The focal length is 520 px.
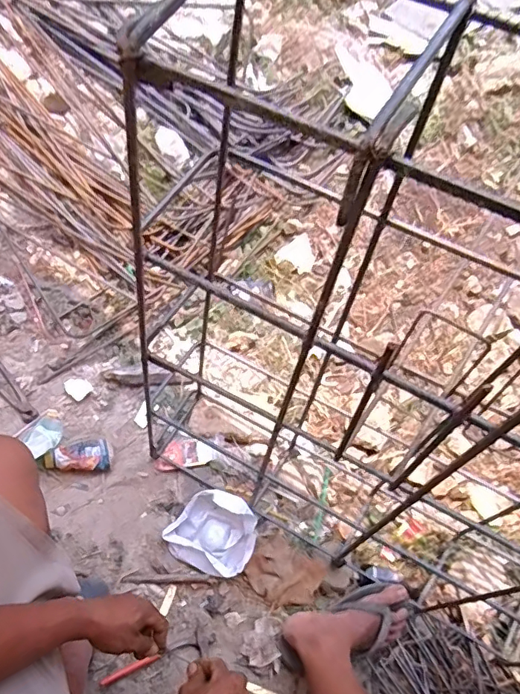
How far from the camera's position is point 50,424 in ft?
3.257

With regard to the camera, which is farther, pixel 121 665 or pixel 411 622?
pixel 411 622

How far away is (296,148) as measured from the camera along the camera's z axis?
154.7 centimetres

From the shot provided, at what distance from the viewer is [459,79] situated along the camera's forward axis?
1.753m

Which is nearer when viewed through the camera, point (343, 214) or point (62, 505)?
point (343, 214)

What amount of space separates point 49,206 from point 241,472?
0.815m

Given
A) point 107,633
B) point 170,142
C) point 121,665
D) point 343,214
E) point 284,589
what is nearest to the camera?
point 343,214

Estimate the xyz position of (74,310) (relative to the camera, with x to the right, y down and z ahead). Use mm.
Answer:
(-434, -68, 1204)

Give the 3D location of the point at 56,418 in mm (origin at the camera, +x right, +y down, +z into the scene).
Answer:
(-420, 153, 1014)

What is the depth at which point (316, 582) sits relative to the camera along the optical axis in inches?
36.22

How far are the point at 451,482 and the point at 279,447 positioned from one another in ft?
1.181

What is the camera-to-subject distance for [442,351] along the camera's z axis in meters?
1.281

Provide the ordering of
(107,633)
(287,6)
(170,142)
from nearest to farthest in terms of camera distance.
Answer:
1. (107,633)
2. (170,142)
3. (287,6)

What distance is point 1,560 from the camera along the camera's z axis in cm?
49.5

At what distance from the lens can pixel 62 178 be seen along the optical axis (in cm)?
138.6

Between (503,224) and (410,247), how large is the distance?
0.234 metres

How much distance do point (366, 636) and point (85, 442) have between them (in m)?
0.657

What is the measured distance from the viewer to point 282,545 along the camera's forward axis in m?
0.952

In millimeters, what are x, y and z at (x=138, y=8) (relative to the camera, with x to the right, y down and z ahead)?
(-380, -924, 1786)

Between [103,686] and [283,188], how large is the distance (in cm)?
122.2

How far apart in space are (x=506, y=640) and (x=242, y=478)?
57.1 cm

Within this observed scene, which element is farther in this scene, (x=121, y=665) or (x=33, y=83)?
(x=33, y=83)

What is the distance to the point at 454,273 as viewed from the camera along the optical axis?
1.389 meters
